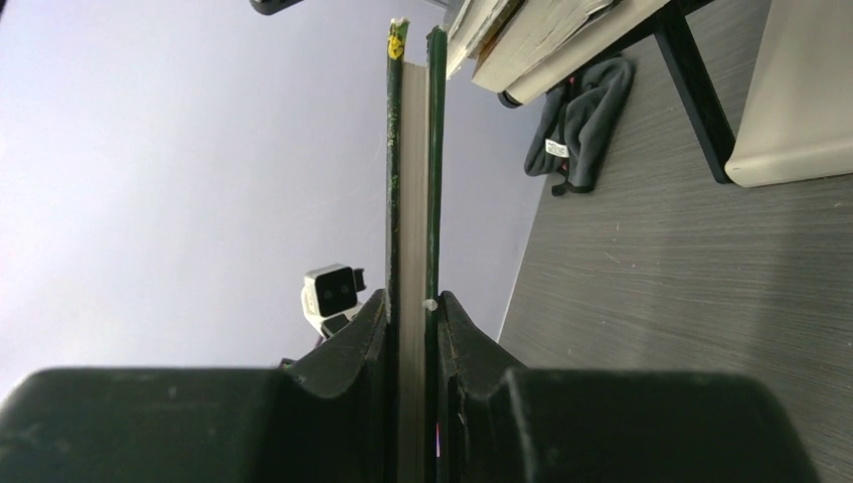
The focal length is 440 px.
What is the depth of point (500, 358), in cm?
8.7
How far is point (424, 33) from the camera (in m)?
0.783
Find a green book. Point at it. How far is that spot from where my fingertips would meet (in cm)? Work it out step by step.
Where the fingertips would meet: at (412, 299), depth ≈ 14.9 cm
Green book: at (415, 81), depth ≈ 11.1 cm
Forward = object depth − fingertip depth = 11.1 − 14.9 = -3.8 cm
Right of the fingertips ≈ 0.2 cm
Down from the fingertips ≈ -6.0 cm
Distance = √(forward² + right² + down²) = √((-3.8)² + 0.2² + (-6.0)²) = 7.1 cm
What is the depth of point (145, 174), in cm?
71.4
